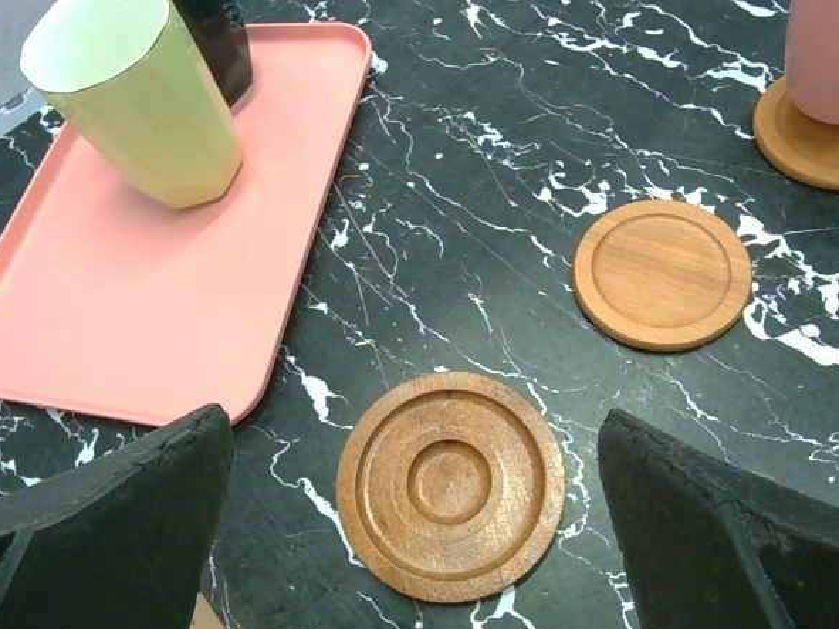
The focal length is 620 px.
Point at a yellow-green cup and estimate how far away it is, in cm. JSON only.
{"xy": [114, 67], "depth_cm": 29.9}
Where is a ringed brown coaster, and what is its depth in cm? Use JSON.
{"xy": [449, 467], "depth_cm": 29.9}
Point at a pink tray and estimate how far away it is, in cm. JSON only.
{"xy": [122, 318], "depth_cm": 37.4}
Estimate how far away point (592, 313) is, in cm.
31.6
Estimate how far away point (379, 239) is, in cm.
36.8
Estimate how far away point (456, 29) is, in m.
0.433
